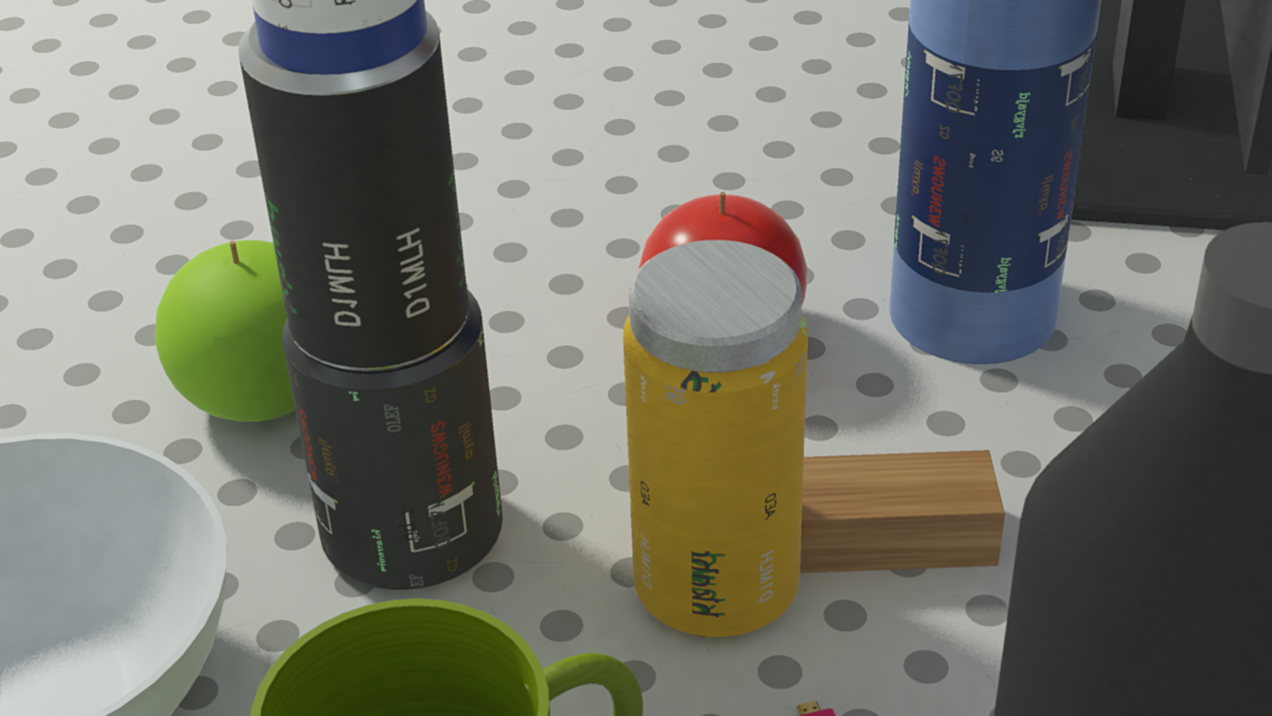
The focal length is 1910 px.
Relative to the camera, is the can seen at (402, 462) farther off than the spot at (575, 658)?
Yes
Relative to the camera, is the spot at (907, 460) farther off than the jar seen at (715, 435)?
Yes
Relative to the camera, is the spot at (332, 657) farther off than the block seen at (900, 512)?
No
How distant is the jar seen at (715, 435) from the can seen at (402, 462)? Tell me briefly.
~4.9 inches
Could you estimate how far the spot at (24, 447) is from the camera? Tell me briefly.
28.7 inches.
